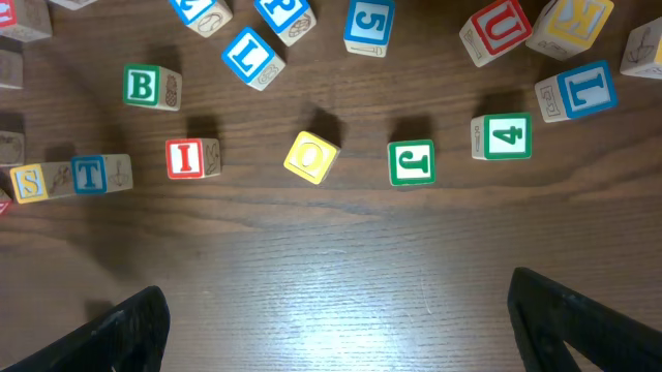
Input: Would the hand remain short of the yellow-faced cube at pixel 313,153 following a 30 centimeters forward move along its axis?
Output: No.
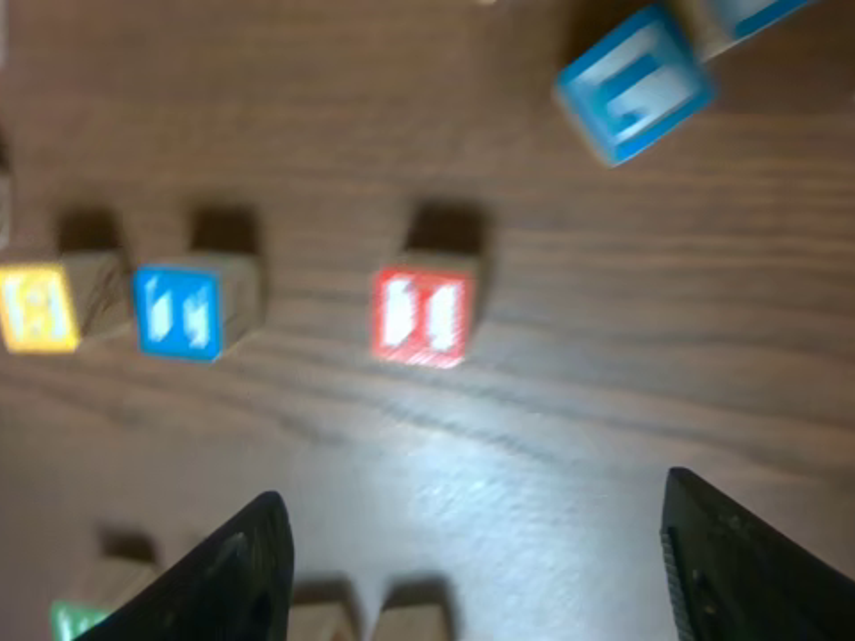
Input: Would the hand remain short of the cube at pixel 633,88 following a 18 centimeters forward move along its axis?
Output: No.
